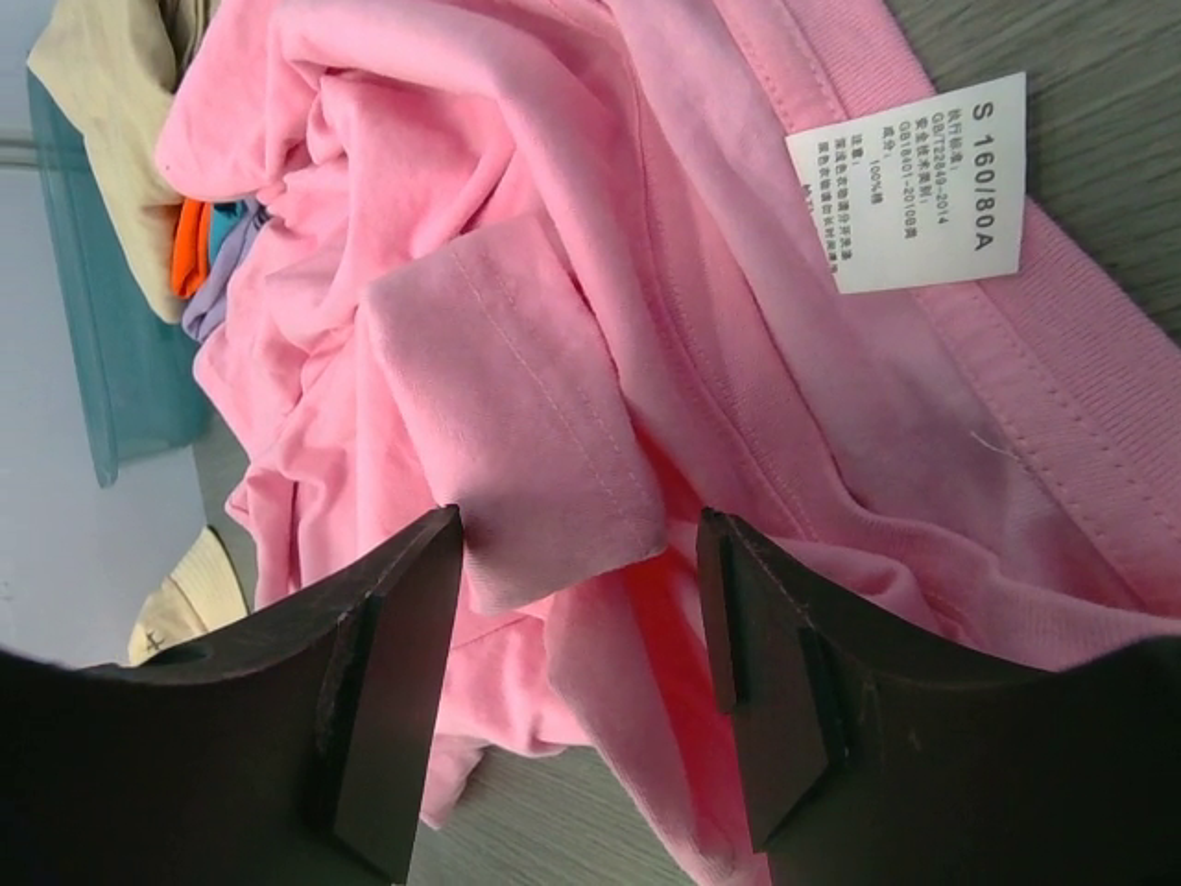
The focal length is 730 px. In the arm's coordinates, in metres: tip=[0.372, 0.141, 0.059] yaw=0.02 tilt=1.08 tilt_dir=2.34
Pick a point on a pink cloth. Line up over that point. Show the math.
Pink cloth: pixel (536, 296)
Going straight down, the gripper lands at: (579, 529)
Offset right in the image ≈ -0.022 m
Offset up in the image ≈ 0.047 m
Image right, in the arm's axes = (cos(yaw), sin(yaw)) = (cos(0.02), sin(0.02)) = (1.000, 0.020)
Image up, in the arm's axes = (-sin(yaw), cos(yaw)) = (-0.020, 1.000)
Move = offset right × image right + offset up × image up = -0.022 × (1.000, 0.020) + 0.047 × (-0.020, 1.000) = (-0.023, 0.047) m
Goal = tip + move = (0.372, 0.141) + (-0.023, 0.047) = (0.349, 0.188) m
Distance to move = √((-0.023)² + 0.047²) = 0.052 m
Already lined up (within 0.02 m)? 0.052 ≥ 0.02, so no
